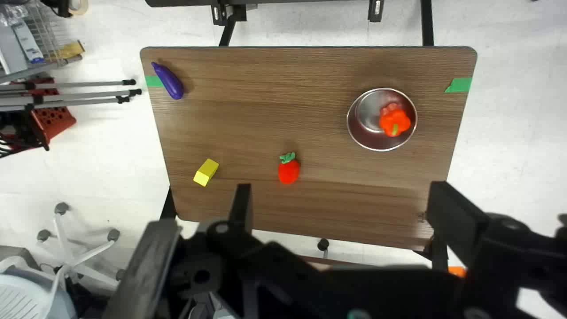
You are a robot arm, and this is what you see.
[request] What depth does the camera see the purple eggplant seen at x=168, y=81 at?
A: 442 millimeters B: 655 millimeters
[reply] B
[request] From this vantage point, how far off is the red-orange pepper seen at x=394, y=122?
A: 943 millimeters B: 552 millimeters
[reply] B
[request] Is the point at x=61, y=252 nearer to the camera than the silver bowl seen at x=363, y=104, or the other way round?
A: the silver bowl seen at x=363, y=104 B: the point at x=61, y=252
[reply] A
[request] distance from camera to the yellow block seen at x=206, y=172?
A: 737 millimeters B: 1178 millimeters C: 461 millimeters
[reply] A
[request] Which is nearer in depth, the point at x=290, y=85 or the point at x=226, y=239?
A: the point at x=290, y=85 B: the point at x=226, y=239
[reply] B
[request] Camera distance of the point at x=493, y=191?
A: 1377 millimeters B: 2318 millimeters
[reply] A
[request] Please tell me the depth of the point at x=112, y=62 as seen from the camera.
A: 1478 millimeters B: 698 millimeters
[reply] A
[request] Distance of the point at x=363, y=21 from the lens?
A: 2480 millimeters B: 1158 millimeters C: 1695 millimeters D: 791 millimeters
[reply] B
